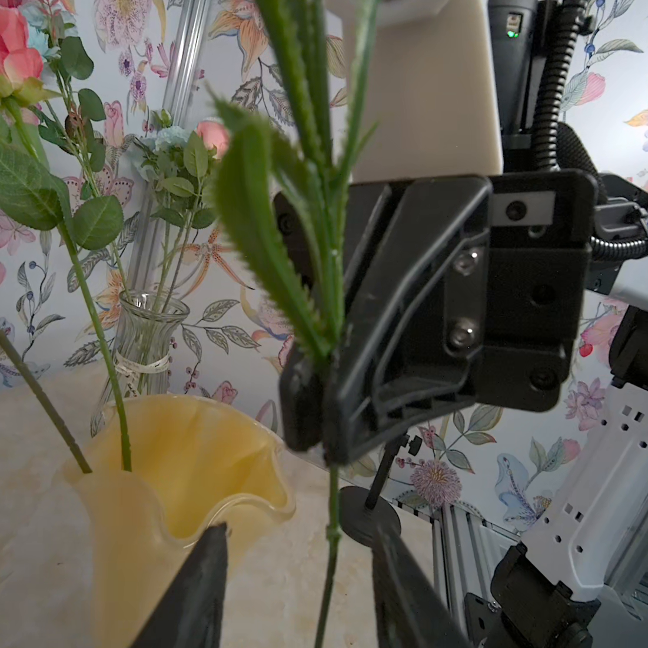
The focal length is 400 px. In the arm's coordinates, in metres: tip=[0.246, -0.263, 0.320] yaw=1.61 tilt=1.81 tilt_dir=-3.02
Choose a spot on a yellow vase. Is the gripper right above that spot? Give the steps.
Yellow vase: at (133, 542)
Where the gripper would land: (301, 547)
Offset right in the image ≈ -0.064 m
Offset up in the image ≈ 0.110 m
Image right, in the arm's axes = (cos(yaw), sin(yaw)) = (cos(1.61), sin(1.61)) = (-0.039, 0.999)
Image up, in the arm's axes = (-sin(yaw), cos(yaw)) = (-0.999, -0.039)
Move = offset right * image right + offset up * image up = -0.064 * (-0.039, 0.999) + 0.110 * (-0.999, -0.039) = (-0.107, -0.068) m
New position = tip + move = (0.246, -0.263) + (-0.107, -0.068) = (0.139, -0.331) m
Distance to move = sqrt((-0.107)^2 + (-0.068)^2) = 0.127 m
Lined up (within 0.02 m)? 0.127 >= 0.02, so no
